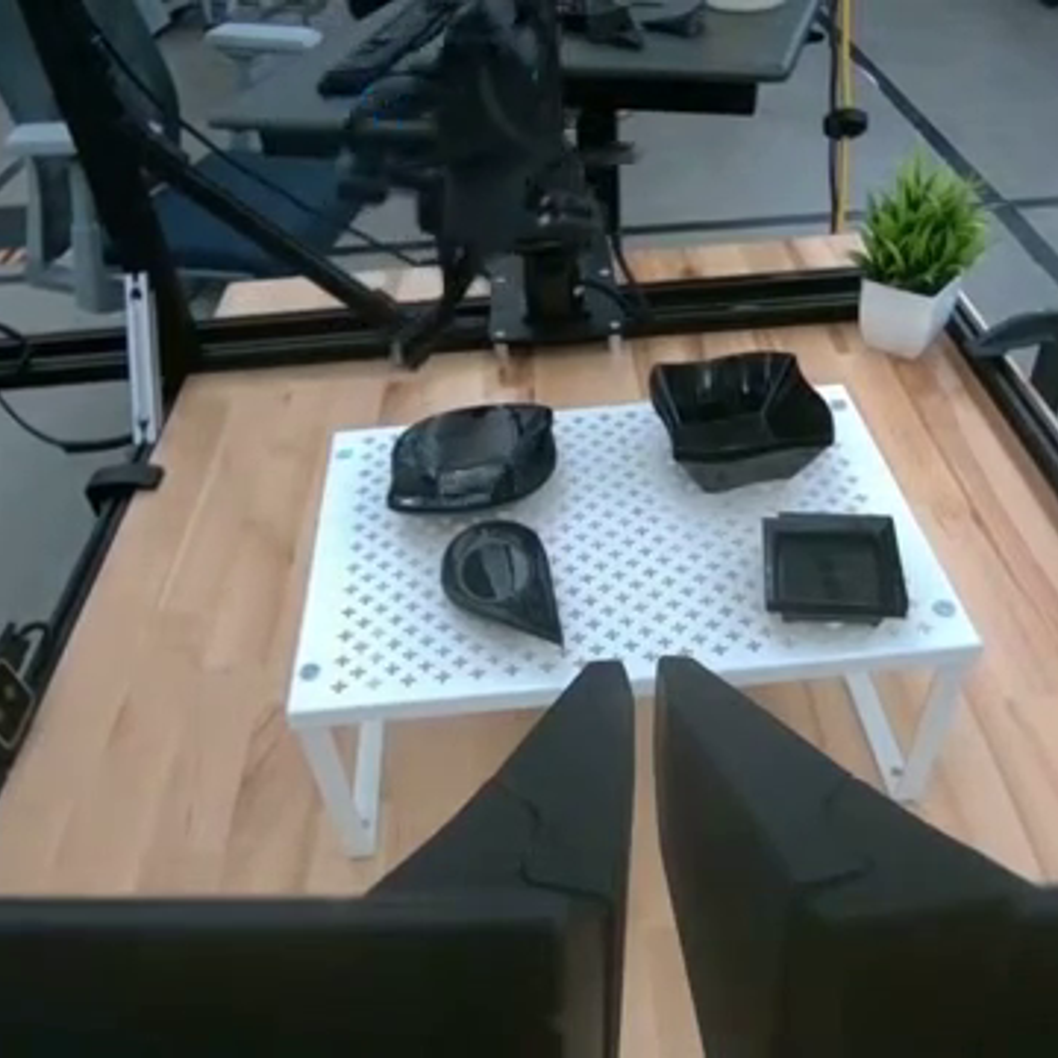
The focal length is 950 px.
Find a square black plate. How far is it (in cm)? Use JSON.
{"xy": [833, 553], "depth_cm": 45.9}
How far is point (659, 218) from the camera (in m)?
3.06
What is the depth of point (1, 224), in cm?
312.9
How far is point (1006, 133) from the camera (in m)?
3.43
